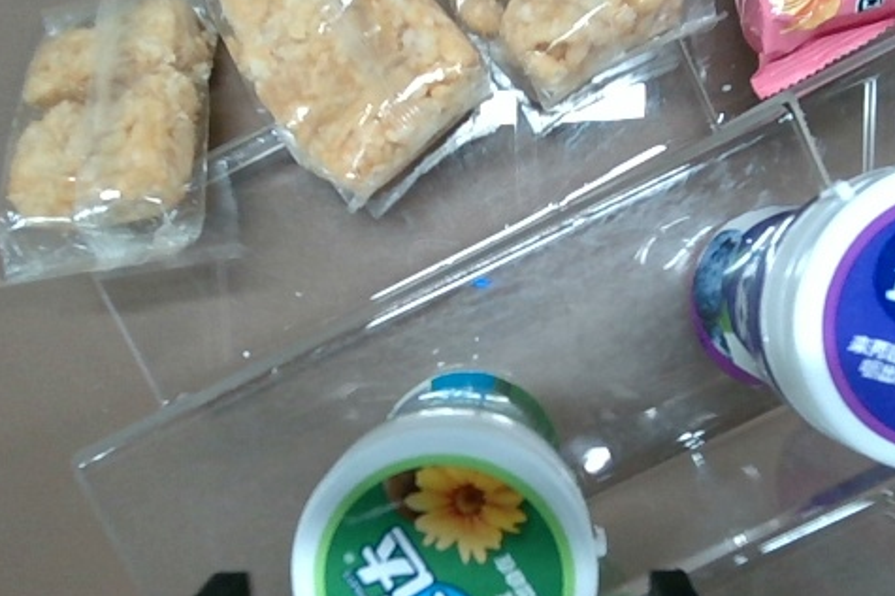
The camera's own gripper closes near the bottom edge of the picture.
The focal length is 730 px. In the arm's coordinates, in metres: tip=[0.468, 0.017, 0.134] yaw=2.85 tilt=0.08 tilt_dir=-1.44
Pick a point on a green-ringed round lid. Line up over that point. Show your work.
Green-ringed round lid: at (449, 562)
Where the gripper would land: (456, 582)
Gap right in the picture ≈ 0.002 m
Gap up in the picture ≈ 0.015 m
Picture right, in the arm's axes = (cos(yaw), sin(yaw)) = (cos(2.85), sin(2.85)) = (-0.958, 0.287)
Picture up, in the arm's axes = (-sin(yaw), cos(yaw)) = (-0.287, -0.958)
Move = gap right × picture right + gap up × picture up = 0.002 × (-0.958, 0.287) + 0.015 × (-0.287, -0.958) = (-0.006, -0.014) m
Goal = tip + move = (0.468, 0.017) + (-0.006, -0.014) = (0.462, 0.003) m
Distance to move = √((-0.006)² + (-0.014)²) = 0.015 m
Already lined up (within 0.02 m)? 0.015 < 0.02, so yes
